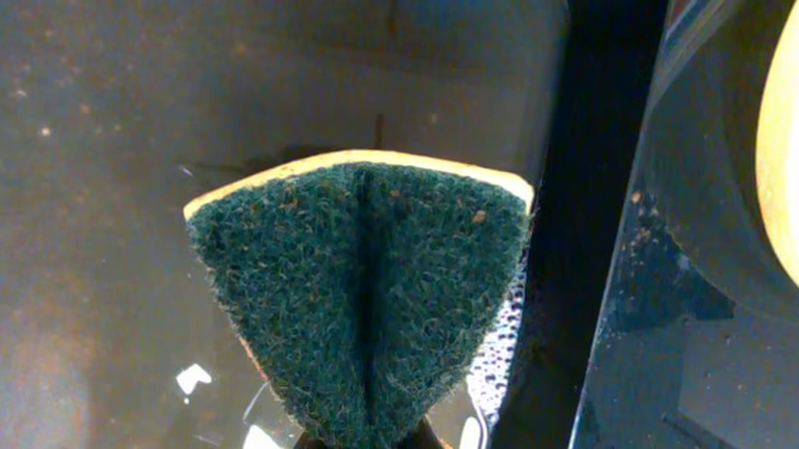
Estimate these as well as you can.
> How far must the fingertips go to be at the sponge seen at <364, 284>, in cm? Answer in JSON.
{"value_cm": 3.5}
